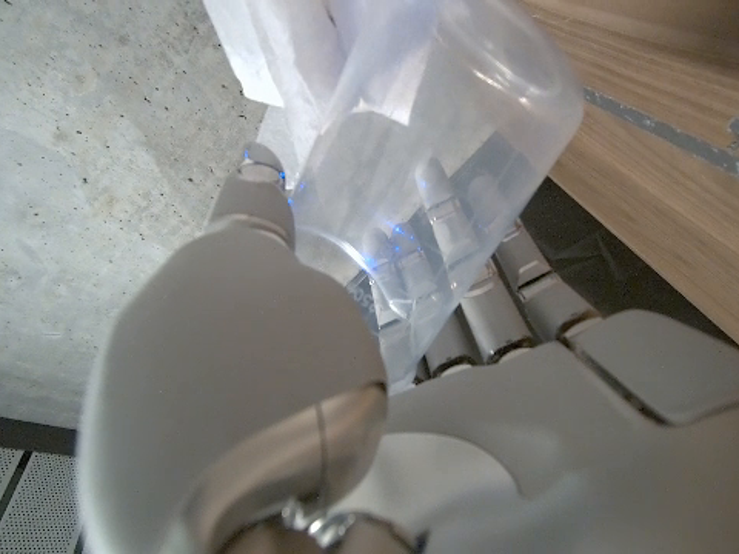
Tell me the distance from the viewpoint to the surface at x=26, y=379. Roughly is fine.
The distance from the camera to the surface at x=26, y=379 is 42 inches.
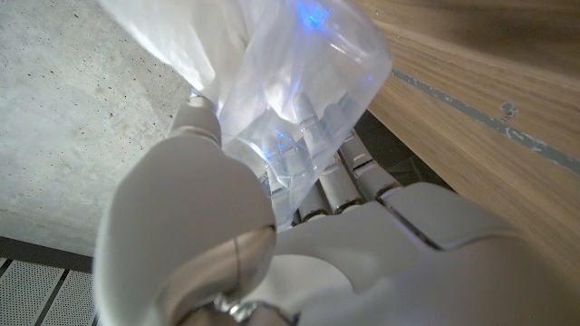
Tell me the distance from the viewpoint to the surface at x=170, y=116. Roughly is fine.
The distance from the camera to the surface at x=170, y=116 is 30 inches.
